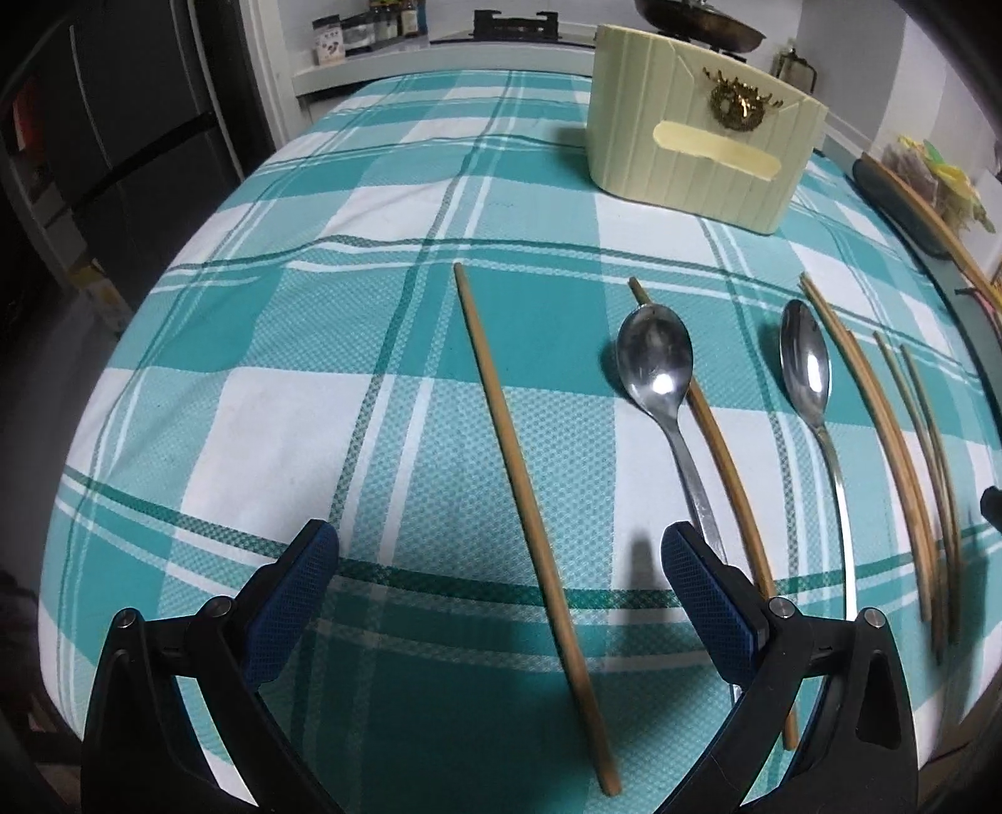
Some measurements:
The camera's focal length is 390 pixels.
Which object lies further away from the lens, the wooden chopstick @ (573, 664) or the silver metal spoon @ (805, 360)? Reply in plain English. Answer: My answer is the silver metal spoon.
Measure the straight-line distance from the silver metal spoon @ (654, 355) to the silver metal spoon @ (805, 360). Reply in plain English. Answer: 88 mm
